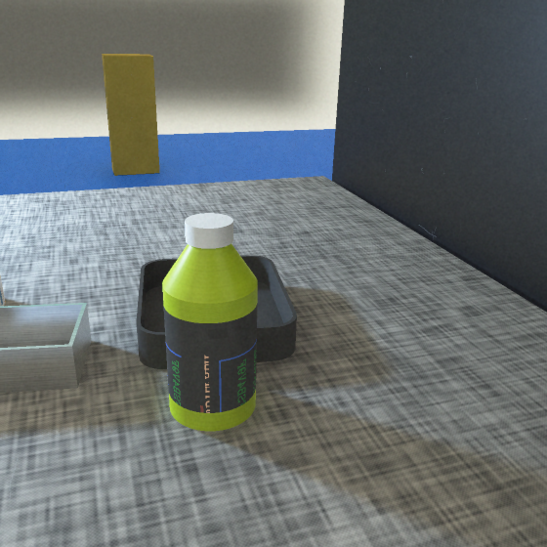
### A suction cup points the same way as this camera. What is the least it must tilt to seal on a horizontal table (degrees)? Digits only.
66

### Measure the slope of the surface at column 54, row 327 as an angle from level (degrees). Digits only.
90

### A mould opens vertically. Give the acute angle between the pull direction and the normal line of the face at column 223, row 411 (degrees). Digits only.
89

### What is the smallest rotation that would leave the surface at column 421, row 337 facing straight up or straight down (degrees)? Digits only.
0

